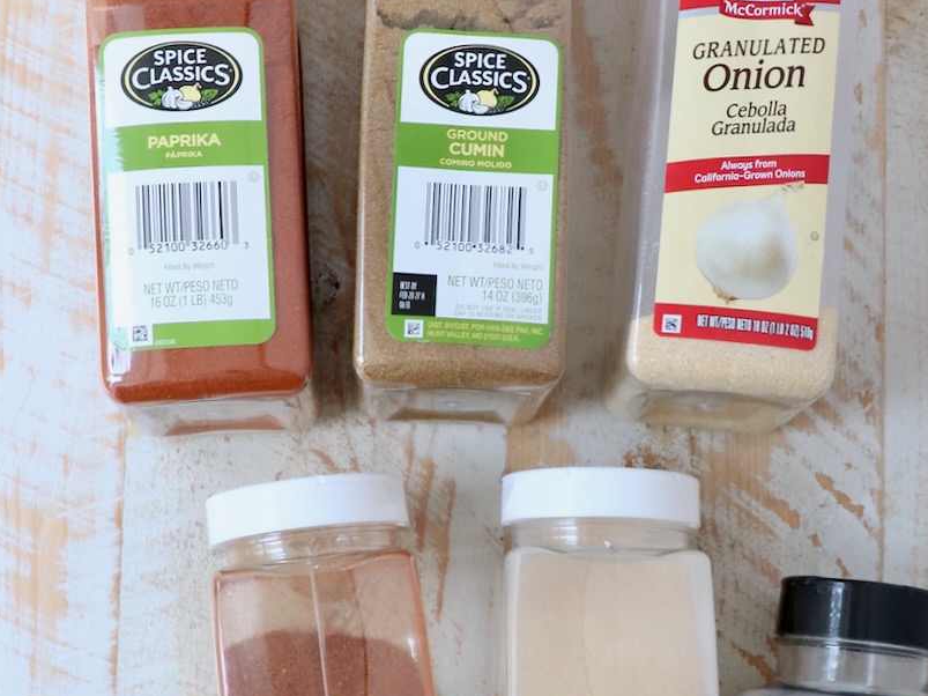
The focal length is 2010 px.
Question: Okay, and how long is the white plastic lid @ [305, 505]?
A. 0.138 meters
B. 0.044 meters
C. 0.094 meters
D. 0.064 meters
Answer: D.

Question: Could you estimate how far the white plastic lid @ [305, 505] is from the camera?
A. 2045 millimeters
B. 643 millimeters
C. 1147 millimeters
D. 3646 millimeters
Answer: B.

